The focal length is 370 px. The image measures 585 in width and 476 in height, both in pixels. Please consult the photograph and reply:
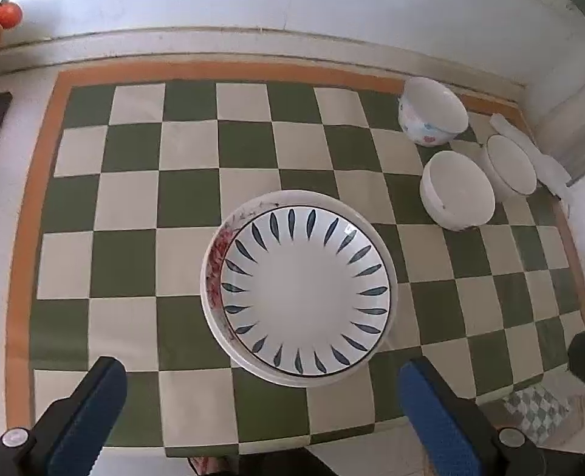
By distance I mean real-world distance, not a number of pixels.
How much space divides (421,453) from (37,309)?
1.255 m

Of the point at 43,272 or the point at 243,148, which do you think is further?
the point at 243,148

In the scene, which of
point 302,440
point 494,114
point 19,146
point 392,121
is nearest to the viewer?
point 302,440

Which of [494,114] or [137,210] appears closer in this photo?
[137,210]

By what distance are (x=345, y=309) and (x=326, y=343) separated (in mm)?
43

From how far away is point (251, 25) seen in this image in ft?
1.672

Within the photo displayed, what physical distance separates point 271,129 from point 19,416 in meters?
0.469

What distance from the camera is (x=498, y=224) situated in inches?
20.67

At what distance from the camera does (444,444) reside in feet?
0.256

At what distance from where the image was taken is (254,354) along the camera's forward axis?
1.069ft

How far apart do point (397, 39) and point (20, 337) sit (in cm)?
69.3

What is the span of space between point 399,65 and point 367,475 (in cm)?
115.8

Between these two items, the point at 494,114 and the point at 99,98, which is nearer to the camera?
the point at 99,98

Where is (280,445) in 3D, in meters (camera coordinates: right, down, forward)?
(-0.008, 0.210, 0.338)

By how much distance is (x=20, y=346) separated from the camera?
310mm

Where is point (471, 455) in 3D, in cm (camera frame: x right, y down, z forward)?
(4.1, 4.7, 6.6)

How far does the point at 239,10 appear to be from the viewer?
48.0 centimetres

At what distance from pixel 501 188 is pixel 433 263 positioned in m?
0.173

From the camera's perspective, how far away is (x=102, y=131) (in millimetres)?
436

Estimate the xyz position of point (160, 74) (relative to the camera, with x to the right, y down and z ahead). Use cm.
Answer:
(-19.2, -24.6, 49.5)

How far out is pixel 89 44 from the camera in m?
0.461

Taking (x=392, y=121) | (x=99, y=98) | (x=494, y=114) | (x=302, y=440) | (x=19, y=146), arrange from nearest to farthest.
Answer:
(x=302, y=440) < (x=19, y=146) < (x=99, y=98) < (x=392, y=121) < (x=494, y=114)

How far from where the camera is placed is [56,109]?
436 millimetres
